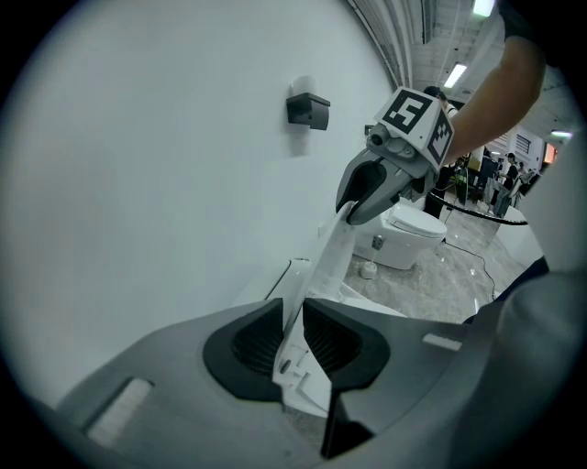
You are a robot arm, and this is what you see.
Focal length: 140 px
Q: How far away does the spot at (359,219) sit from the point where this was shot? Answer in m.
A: Roughly 0.174 meters.
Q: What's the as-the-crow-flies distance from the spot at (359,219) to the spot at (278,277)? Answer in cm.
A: 25.2 centimeters or so.
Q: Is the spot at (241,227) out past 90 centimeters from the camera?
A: No.
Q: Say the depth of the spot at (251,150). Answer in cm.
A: It's about 43.2 centimeters away.
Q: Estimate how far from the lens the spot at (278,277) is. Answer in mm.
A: About 347 millimeters.
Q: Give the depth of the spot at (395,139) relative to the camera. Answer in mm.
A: That's 138 millimeters.
